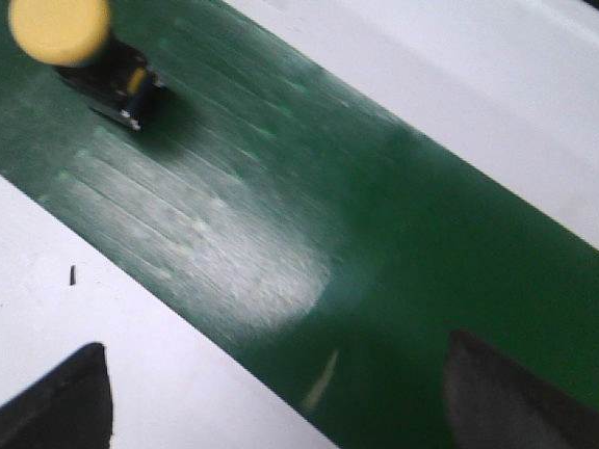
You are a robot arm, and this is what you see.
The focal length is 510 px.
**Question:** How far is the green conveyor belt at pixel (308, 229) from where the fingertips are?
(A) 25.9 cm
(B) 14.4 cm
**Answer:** (B) 14.4 cm

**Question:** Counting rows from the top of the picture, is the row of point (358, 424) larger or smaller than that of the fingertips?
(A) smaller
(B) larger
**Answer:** (B) larger

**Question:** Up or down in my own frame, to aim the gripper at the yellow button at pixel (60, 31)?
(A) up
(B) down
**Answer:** (A) up

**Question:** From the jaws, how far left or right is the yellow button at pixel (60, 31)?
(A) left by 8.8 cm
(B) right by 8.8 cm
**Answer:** (A) left by 8.8 cm

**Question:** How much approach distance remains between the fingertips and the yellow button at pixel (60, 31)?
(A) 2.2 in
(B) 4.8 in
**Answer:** (B) 4.8 in

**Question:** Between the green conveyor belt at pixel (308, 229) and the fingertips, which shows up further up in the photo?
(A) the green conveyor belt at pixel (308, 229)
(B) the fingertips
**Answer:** (A) the green conveyor belt at pixel (308, 229)

